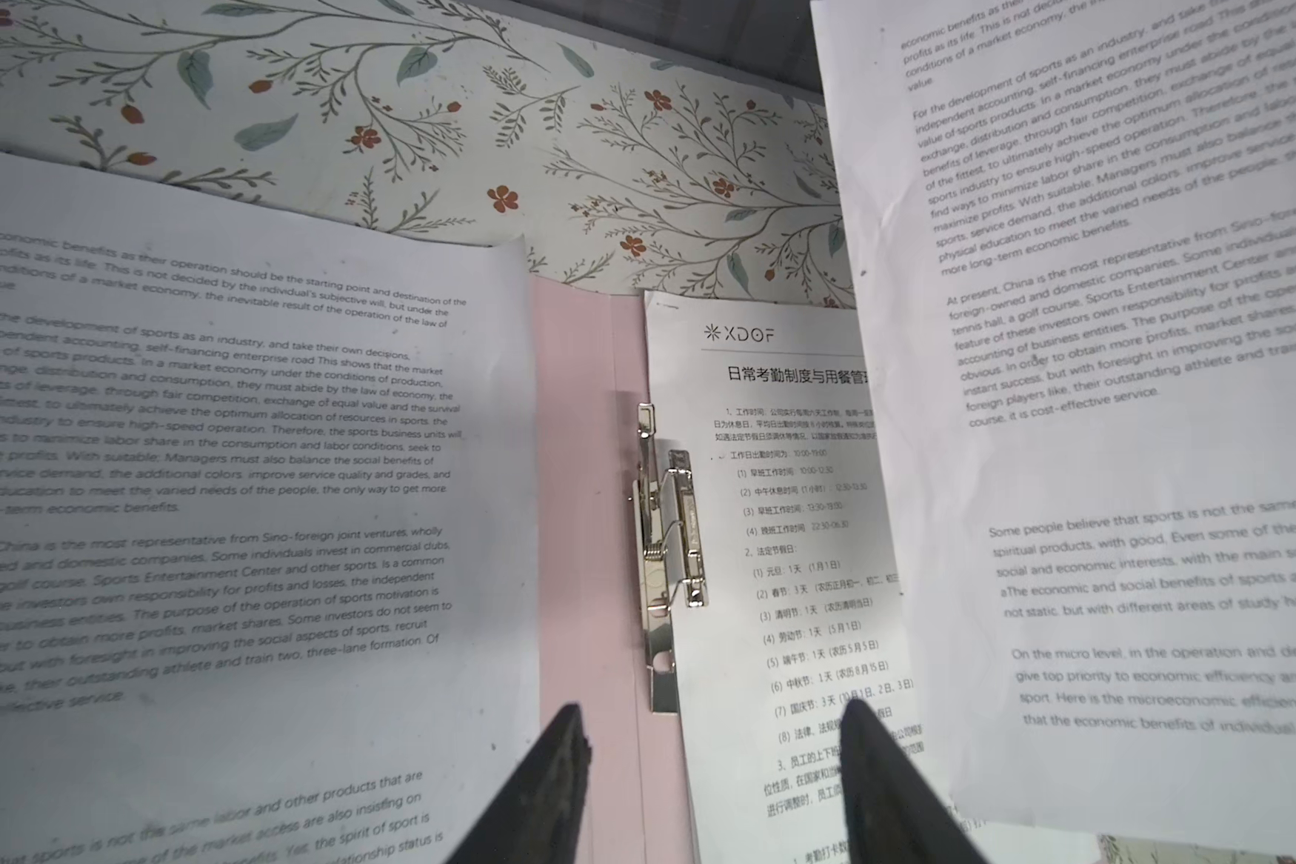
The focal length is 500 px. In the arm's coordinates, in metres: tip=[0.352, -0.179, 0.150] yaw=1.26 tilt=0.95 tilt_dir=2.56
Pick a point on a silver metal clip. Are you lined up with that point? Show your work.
Silver metal clip: at (659, 590)
Spot straight below the gripper: (596, 713)
Gap right in the picture: about 0.025 m
Gap up in the picture: about 0.047 m
Picture right, in the arm's axes = (cos(yaw), sin(yaw)) = (cos(1.26), sin(1.26)) = (0.306, 0.952)
Picture up, in the arm's axes = (-sin(yaw), cos(yaw)) = (-0.952, 0.306)
Move = gap right * picture right + gap up * picture up = 0.025 * (0.306, 0.952) + 0.047 * (-0.952, 0.306) = (-0.037, 0.038) m
New position = tip + move = (0.352, -0.179) + (-0.037, 0.038) = (0.315, -0.141) m
Distance to move = sqrt((-0.037)^2 + 0.038^2) = 0.053 m
Lined up (within 0.02 m)? 0.053 >= 0.02, so no
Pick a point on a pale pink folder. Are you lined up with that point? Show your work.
Pale pink folder: at (589, 328)
Spot straight below the gripper: (596, 713)
Gap right in the picture: about -0.019 m
Gap up in the picture: about 0.171 m
Picture right, in the arm's axes = (cos(yaw), sin(yaw)) = (cos(1.26), sin(1.26)) = (0.306, 0.952)
Picture up, in the arm's axes = (-sin(yaw), cos(yaw)) = (-0.952, 0.306)
Move = gap right * picture right + gap up * picture up = -0.019 * (0.306, 0.952) + 0.171 * (-0.952, 0.306) = (-0.169, 0.034) m
New position = tip + move = (0.352, -0.179) + (-0.169, 0.034) = (0.183, -0.145) m
Distance to move = sqrt((-0.169)^2 + 0.034^2) = 0.172 m
Lined up (within 0.02 m)? 0.172 >= 0.02, so no
